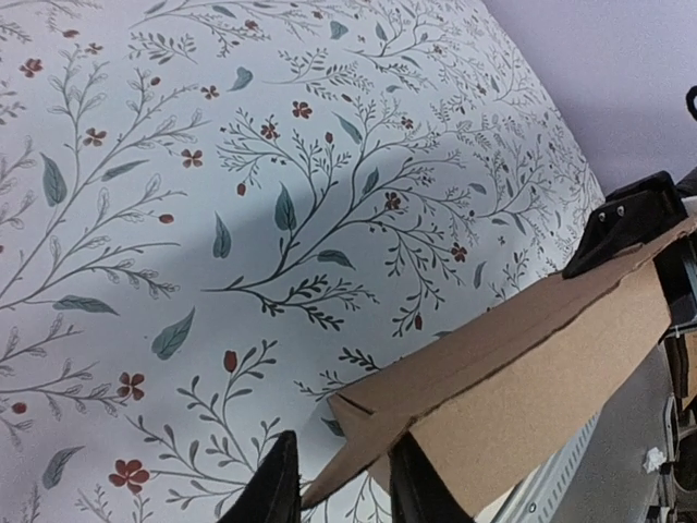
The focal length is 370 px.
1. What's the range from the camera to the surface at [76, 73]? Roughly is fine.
About 18 cm.
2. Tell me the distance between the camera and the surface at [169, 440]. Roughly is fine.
About 16 cm.
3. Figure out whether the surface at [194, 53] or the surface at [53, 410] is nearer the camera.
The surface at [53, 410].
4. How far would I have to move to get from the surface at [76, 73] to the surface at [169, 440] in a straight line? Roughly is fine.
About 23 cm.
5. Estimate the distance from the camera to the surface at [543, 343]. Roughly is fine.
About 13 cm.
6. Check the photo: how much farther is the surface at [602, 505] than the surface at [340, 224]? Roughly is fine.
About 9 cm.
